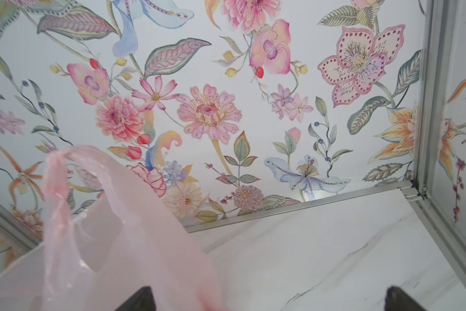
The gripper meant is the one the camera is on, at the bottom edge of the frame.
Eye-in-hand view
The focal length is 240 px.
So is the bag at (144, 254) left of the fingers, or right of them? Left.
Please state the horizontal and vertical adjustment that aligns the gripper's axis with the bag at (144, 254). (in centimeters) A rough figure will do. Left 15 cm and down 13 cm.
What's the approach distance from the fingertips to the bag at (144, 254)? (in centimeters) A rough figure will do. Roughly 15 cm.
